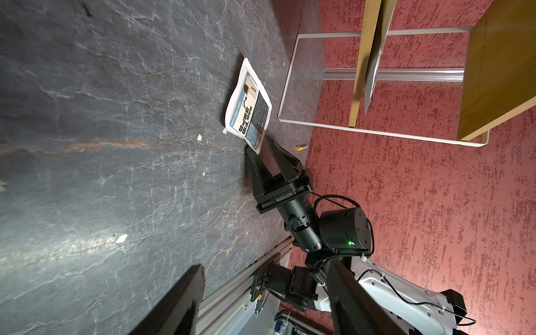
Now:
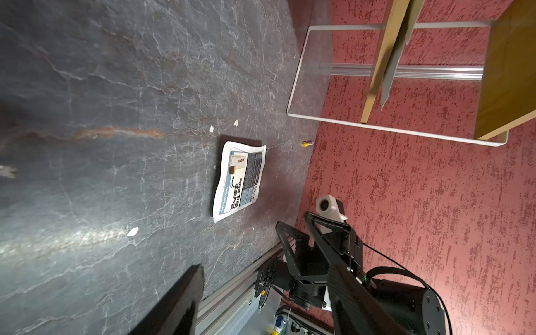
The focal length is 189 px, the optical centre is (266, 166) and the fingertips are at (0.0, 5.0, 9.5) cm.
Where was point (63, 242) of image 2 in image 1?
[52, 250]
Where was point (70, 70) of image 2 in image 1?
[57, 89]
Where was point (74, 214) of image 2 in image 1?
[62, 223]
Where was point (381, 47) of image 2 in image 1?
[359, 55]
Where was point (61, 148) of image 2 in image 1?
[49, 162]
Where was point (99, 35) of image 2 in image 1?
[85, 56]
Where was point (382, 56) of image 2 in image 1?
[360, 65]
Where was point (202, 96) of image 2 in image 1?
[188, 106]
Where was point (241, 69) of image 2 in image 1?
[228, 79]
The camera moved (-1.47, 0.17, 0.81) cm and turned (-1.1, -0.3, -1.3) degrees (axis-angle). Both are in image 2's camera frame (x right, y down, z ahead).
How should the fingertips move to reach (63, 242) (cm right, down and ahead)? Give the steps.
Match in image 1: (52, 250)
Lens distortion: small
Without the rotation = (52, 250) rotated by (1.1, 0.3, 1.3) degrees = (54, 240)
Shift in x = 54 - 63 = -9 px, too small to triangulate
Depth ≈ 11.3 cm
Right of the camera ≈ -12.2 cm
Down from the camera ≈ 4.3 cm
From the fingertips = (right, down, depth) - fingertips = (-12.2, 4.3, 11.3) - (0.0, 5.0, 9.5) = (-12.2, -0.7, 1.8) cm
Between the fingers? no
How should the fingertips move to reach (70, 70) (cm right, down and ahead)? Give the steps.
Match in image 1: (57, 89)
Lens distortion: small
Without the rotation = (57, 89) rotated by (1.1, 0.3, 1.3) degrees = (59, 80)
Shift in x = 59 - 70 = -11 px
Pixels from centre = 59 - 266 = -207 px
Depth = (focal length × move right - pixels from centre × move ahead) / shift = (189 × (-1.47) - (-207) × 0.81) / (-11) = (-277.83 - (-167.67)) / (-11) = -110.16 / (-11) = 10.0 cm
Right of the camera ≈ -10.4 cm
Down from the camera ≈ -4.8 cm
From the fingertips = (right, down, depth) - fingertips = (-10.4, -4.8, 10.0) - (0.0, 5.0, 9.5) = (-10.4, -9.8, 0.5) cm
Between the fingers? no
